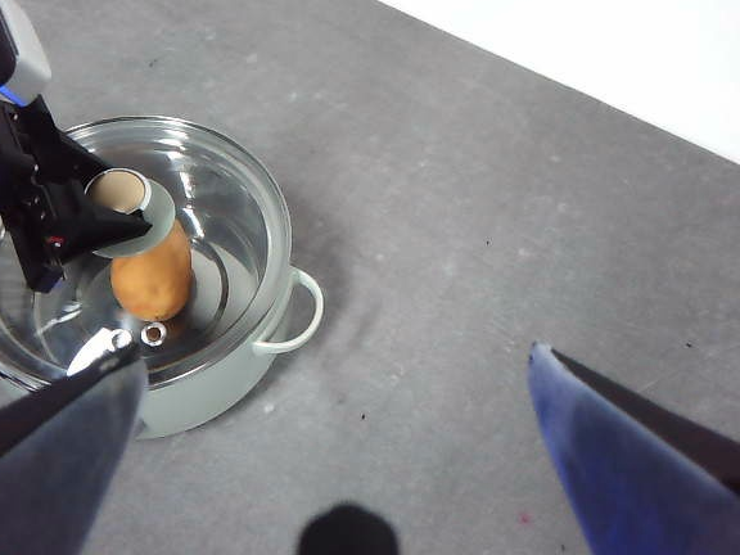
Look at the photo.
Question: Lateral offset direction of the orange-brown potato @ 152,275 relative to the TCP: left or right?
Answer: Left

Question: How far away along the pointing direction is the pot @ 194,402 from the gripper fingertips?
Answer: About 0.244 m

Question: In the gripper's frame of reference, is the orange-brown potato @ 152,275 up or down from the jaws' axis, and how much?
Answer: Down 0.114 m

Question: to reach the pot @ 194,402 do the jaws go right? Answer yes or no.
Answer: No

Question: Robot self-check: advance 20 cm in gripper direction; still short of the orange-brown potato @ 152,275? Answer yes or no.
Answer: Yes

